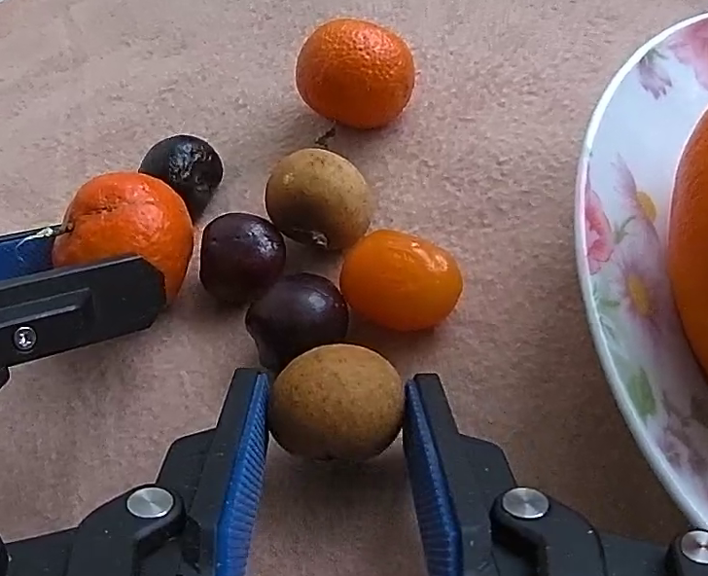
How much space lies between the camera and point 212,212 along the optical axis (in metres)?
0.185

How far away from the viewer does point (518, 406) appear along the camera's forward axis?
13.2 cm

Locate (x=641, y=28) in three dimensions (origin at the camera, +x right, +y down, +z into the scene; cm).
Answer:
(10.9, -9.4, 19.0)

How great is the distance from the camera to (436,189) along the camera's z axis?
171 mm

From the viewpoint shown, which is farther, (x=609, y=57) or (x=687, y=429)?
(x=609, y=57)

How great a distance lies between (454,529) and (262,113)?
164mm

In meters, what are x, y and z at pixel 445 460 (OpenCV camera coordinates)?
(0.015, 0.028, 0.093)

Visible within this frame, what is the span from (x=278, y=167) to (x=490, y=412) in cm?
8.4

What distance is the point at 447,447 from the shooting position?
97 millimetres

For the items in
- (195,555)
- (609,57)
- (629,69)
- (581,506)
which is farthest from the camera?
(609,57)

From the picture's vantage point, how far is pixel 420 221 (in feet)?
0.542

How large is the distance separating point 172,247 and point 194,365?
31mm

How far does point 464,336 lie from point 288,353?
43 millimetres

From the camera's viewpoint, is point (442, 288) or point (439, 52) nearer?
point (442, 288)

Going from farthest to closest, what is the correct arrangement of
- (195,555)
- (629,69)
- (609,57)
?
(609,57)
(629,69)
(195,555)

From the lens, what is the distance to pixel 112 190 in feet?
0.492

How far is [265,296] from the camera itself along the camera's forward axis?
14.1 centimetres

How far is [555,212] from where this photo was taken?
15.7 centimetres

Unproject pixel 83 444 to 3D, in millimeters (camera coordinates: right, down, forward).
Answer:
(-72, 43, 145)

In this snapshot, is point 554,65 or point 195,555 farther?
point 554,65

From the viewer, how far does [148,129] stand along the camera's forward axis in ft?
0.708

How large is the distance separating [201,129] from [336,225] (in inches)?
3.34

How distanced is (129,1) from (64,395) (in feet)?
0.748
